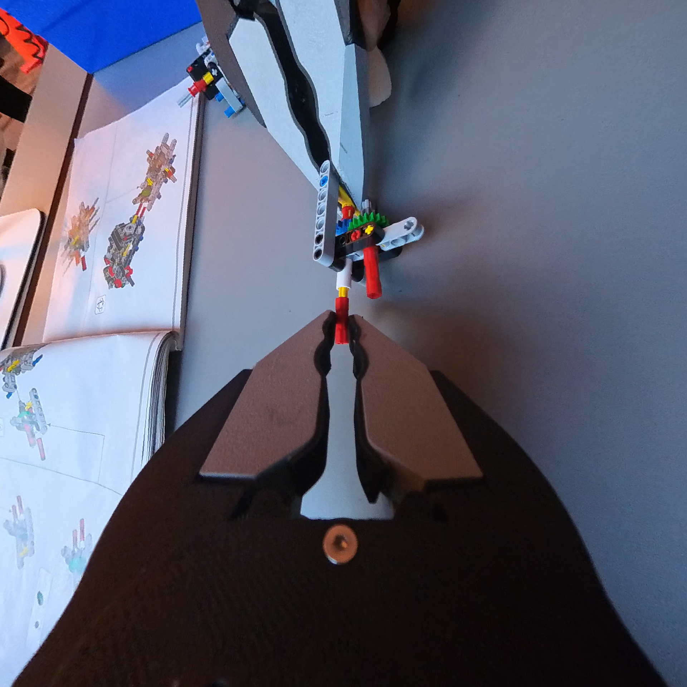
### So how far is pixel (391,287) from pixel (139,496)? Report lengths in centimeters.
around 13.9 cm

### Work out how far pixel (251,466) is from the camera's viewpoint. Report lengths in centimeters.
around 6.7 cm

### Estimate the distance between the camera and pixel (139,496). Report lengths in centimeters.
around 6.0 cm

